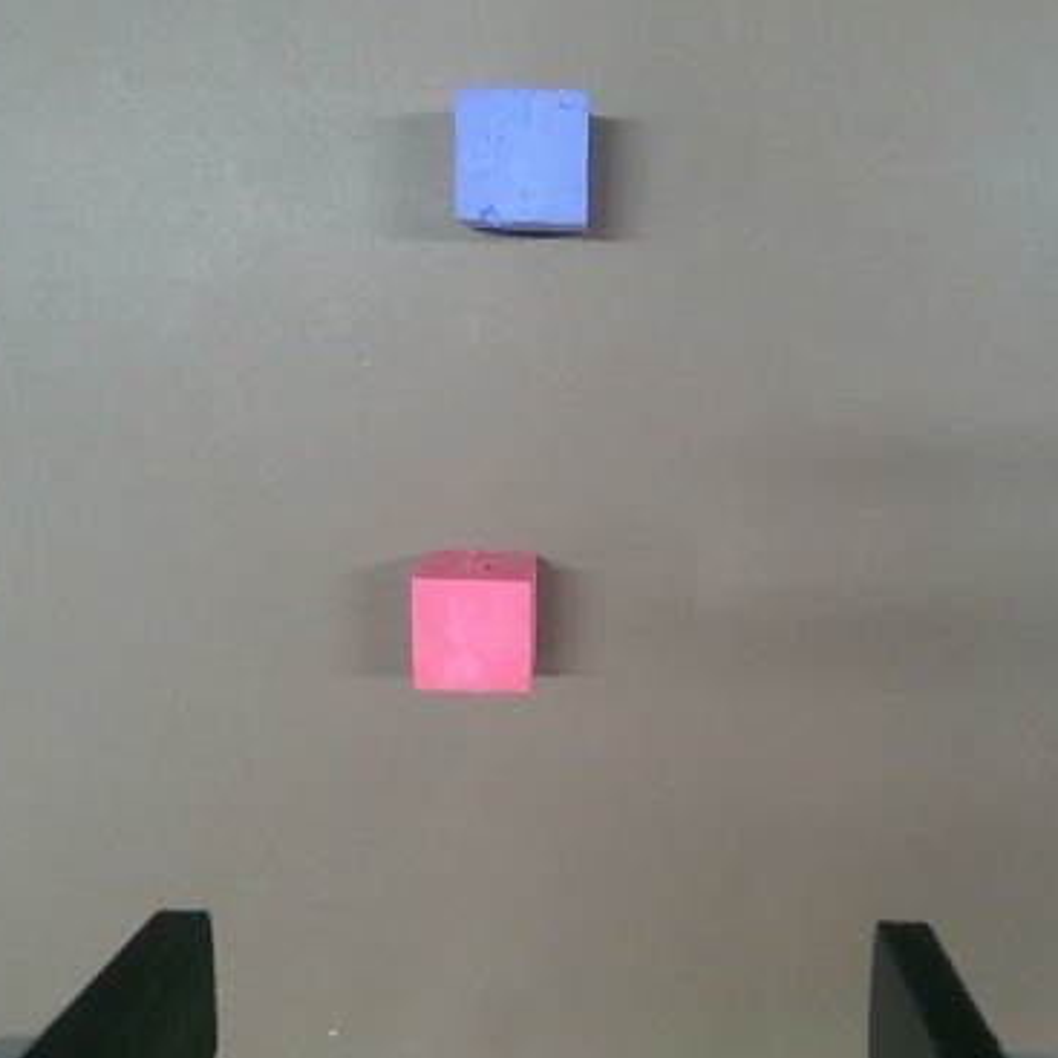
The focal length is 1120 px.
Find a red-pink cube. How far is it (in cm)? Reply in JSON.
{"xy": [474, 624], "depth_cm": 56.4}
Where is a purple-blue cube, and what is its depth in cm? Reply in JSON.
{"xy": [520, 157], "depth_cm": 51.4}
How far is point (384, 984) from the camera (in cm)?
67.3
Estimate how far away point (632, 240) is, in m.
0.579
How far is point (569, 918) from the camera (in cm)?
66.6
